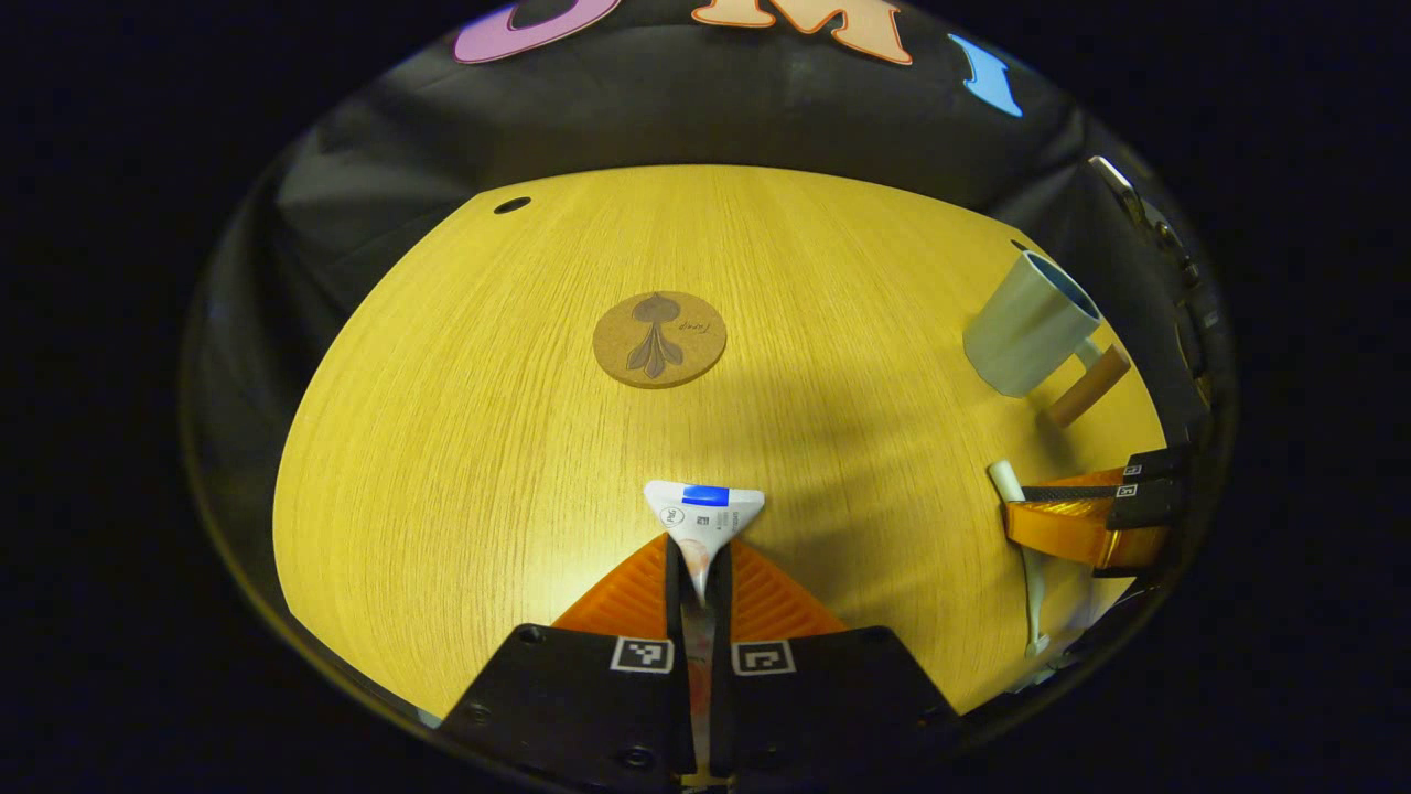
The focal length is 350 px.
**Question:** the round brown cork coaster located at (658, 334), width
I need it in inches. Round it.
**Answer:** Close to 3 in.

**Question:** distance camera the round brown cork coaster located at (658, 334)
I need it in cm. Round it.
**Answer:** It's roughly 22 cm from the lens.

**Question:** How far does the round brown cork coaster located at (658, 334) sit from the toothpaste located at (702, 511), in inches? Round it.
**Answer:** Somewhere around 5 in.

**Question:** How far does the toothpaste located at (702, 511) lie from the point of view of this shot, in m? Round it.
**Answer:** It's roughly 0.14 m from the lens.

